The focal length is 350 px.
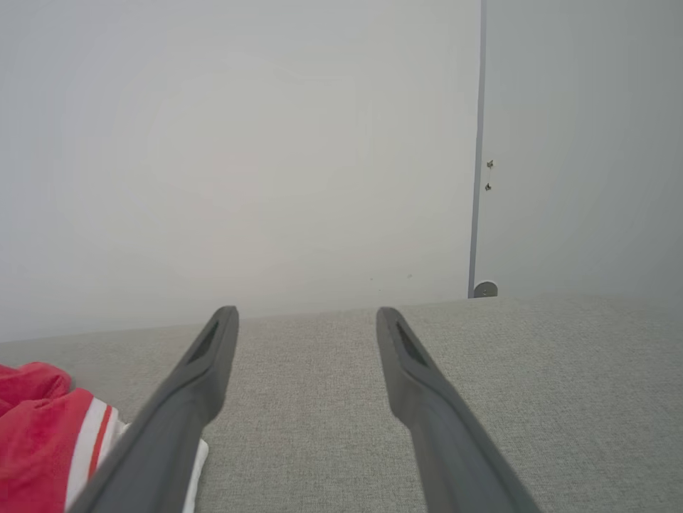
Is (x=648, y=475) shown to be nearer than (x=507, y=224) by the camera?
Yes

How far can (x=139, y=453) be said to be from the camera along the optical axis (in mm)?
59

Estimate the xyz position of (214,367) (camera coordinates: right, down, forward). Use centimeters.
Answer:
(-3.0, 2.7, 8.2)

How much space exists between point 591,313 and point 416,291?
0.883 ft

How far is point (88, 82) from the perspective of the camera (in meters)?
0.47

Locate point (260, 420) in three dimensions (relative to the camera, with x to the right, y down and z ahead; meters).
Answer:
(-0.064, 0.128, 0.271)

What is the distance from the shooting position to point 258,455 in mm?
242

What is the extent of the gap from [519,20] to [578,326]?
0.42m

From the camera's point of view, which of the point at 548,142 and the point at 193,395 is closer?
the point at 193,395

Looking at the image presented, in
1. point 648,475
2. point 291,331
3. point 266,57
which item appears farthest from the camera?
point 266,57

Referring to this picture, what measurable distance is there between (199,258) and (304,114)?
0.948 feet

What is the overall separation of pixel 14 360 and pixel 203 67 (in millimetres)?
464

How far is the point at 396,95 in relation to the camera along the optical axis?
514 mm

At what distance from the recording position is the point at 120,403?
0.971ft

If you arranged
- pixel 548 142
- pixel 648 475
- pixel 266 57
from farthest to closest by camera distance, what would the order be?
pixel 548 142
pixel 266 57
pixel 648 475

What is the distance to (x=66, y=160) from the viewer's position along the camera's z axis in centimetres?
50.0

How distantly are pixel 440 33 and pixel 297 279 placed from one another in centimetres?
42.0

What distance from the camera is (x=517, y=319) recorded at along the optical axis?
392mm

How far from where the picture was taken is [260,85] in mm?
493

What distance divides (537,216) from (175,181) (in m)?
0.59

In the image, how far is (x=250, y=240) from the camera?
0.57 m

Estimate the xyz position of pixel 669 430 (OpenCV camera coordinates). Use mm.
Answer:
(220, 117, 250)

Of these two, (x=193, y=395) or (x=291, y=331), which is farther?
(x=291, y=331)
